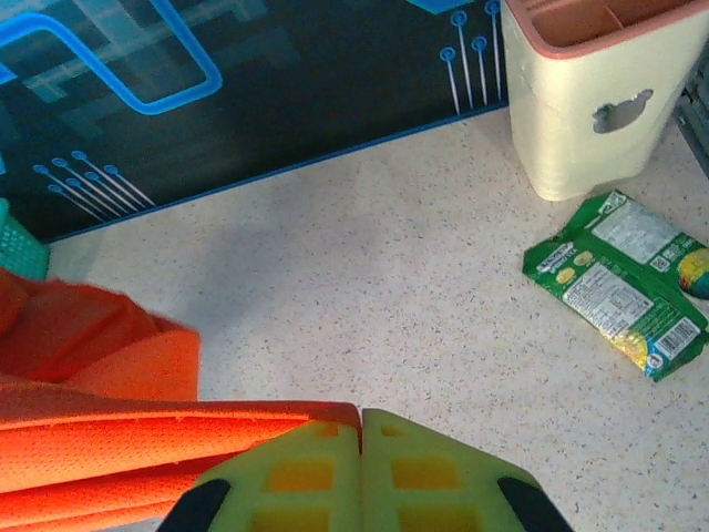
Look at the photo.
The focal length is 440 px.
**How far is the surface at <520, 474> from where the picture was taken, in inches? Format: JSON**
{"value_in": 2.5}

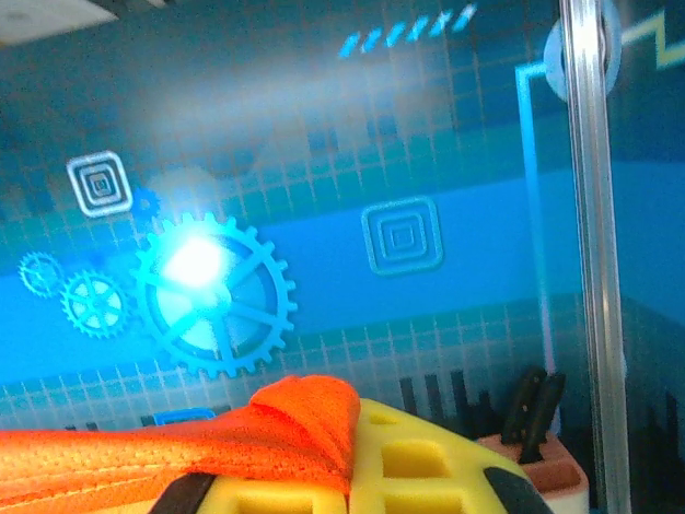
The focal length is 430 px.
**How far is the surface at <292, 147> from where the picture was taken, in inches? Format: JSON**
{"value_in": 25.3}

